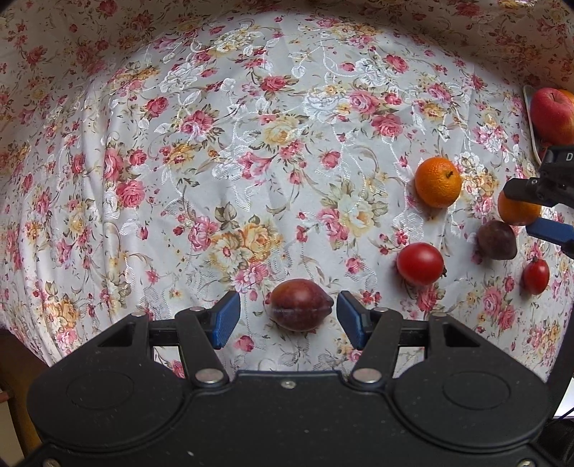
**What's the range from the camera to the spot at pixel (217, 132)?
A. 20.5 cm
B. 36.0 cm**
A

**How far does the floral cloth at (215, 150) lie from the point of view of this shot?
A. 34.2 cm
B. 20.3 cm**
B

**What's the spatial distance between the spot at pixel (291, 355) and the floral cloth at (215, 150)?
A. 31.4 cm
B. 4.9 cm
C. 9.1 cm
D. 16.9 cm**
D

